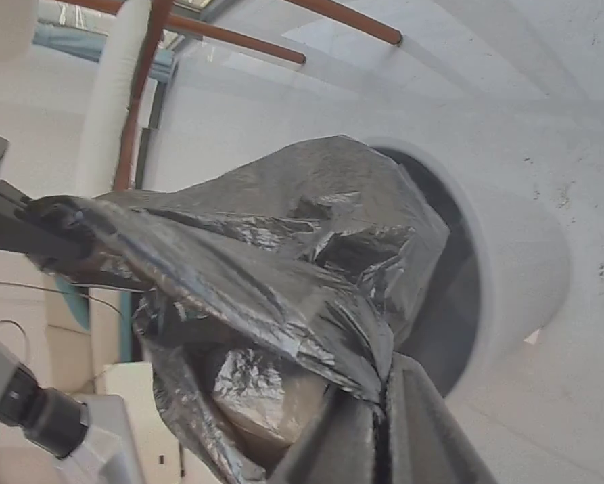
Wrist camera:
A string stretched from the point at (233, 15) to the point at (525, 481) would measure 1.8 metres.
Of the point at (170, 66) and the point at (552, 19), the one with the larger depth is the point at (170, 66).
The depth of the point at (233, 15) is 1.4 metres.
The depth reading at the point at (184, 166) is 1.8 metres.
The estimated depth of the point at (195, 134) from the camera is 1.7 metres.
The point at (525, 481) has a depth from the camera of 0.4 metres.
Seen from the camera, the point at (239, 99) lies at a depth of 1.2 metres.
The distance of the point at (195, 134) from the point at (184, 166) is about 0.2 metres.
